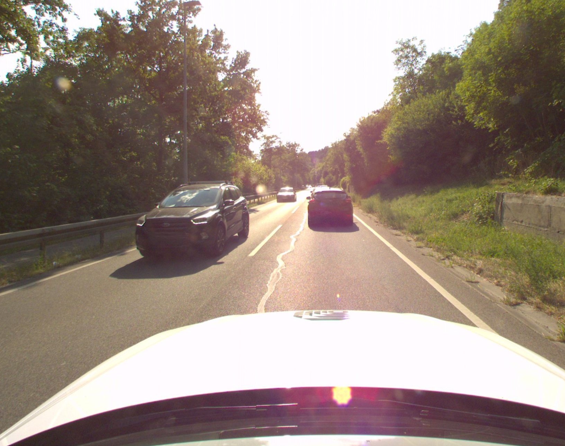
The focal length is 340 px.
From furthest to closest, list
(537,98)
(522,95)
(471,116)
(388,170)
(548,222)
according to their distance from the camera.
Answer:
(388,170) > (471,116) > (522,95) > (537,98) > (548,222)

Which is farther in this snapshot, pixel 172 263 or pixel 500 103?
pixel 500 103

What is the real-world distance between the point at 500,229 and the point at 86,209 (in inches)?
577

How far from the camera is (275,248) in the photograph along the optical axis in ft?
27.9

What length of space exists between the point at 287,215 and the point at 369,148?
14275 millimetres

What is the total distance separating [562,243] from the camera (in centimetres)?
594

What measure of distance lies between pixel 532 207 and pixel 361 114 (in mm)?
25103

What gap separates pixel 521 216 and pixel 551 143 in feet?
18.9

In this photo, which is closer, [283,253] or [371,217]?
[283,253]

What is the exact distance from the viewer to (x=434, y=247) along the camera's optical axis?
7686 millimetres

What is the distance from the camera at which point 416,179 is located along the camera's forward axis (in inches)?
847

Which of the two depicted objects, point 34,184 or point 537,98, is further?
point 34,184

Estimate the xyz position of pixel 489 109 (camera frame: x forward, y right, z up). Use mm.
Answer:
(11175, 7593, 4066)

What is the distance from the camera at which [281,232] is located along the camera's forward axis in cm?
1124

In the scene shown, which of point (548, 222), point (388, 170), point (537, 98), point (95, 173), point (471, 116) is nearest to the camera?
point (548, 222)

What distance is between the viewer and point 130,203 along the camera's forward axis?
56.1 ft

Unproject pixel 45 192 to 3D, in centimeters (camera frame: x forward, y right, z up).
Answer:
(1325, -861, 119)

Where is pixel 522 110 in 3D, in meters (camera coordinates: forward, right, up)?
(11.05, 8.81, 4.03)

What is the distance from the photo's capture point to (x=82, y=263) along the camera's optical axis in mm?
7919

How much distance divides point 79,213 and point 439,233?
1336 centimetres

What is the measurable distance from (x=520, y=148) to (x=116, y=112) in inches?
809

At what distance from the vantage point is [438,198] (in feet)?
47.8

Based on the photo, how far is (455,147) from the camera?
17959mm
